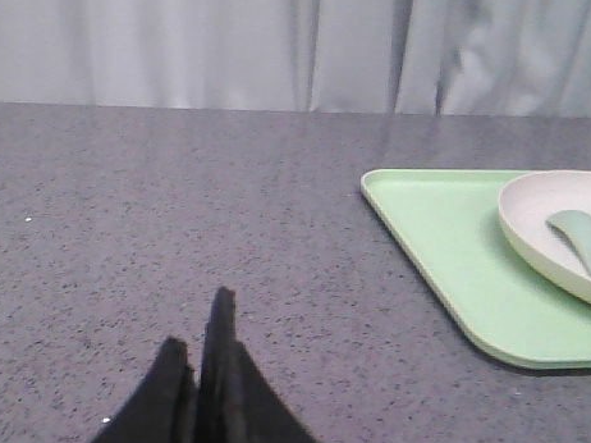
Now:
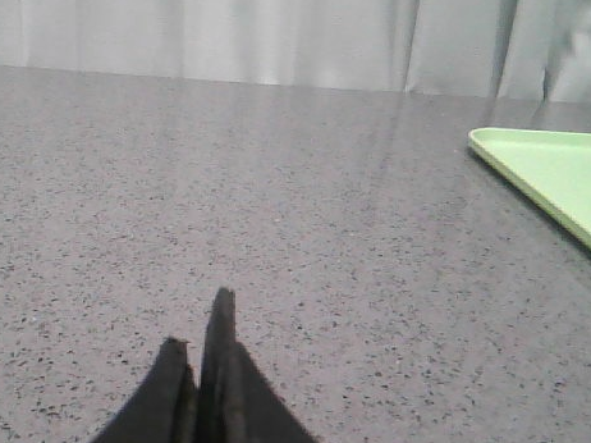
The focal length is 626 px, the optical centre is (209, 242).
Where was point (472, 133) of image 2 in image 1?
[363, 177]
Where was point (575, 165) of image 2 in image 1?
[452, 206]
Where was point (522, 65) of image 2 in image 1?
[416, 82]
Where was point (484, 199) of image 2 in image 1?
[367, 255]
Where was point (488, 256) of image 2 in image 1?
[363, 332]
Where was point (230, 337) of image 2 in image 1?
on the gripper
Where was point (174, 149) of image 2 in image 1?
[83, 209]
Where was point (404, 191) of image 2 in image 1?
[297, 251]
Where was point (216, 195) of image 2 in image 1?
[122, 272]
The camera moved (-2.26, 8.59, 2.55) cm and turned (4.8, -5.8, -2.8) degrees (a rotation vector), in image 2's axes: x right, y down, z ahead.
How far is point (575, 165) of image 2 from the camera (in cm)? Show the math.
Same point in image 1: (452, 206)
Lens distortion: small
With the camera's turn undone = (452, 206) rotated by (-4.8, 5.8, 2.8) degrees = (528, 272)
Disparity in y = 272 - 165 = 107 px
Pixels from centre = 272 - 242 = 30 px
Depth = (focal length × move down - pixels from centre × move ahead) / disparity = (626 × 8.59 - 30 × 2.55) / 107 = (5377.34 - 76.5) / 107 = 5300.84 / 107 = 49.5 cm
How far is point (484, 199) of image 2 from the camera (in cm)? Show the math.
Same point in image 1: (367, 255)
Lens distortion: small
With the camera's turn undone = (367, 255) rotated by (-4.8, 5.8, 2.8) degrees = (435, 319)
Disparity in y = 319 - 199 = 120 px
Pixels from centre = 319 - 242 = 77 px
Depth = (focal length × move down - pixels from centre × move ahead) / disparity = (626 × 8.59 - 77 × 2.55) / 120 = (5377.34 - 196.35) / 120 = 5180.99 / 120 = 43.2 cm
